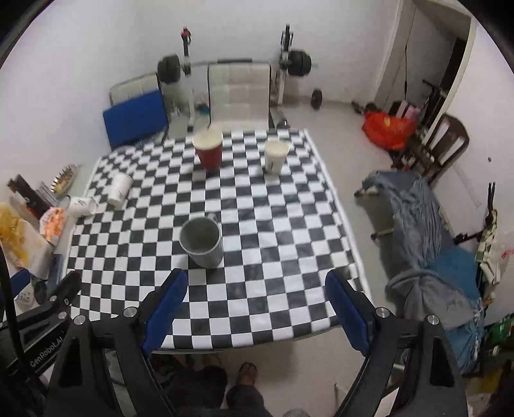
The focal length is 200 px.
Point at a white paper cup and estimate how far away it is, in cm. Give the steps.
Position in the image: (275, 149)
Edges: (264, 154), (285, 158)
Size in the image = sqrt((285 - 264)**2 + (158 - 154)**2) = 21 px
Physical size ~ 6.3 cm
Distance = focal length * physical size / size in the image = 200 * 6.3 / 21 = 60.0 cm
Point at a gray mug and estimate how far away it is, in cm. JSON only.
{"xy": [200, 233], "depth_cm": 42.7}
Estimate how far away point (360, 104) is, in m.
2.408
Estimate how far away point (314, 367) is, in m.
0.892
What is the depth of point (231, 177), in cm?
60.4
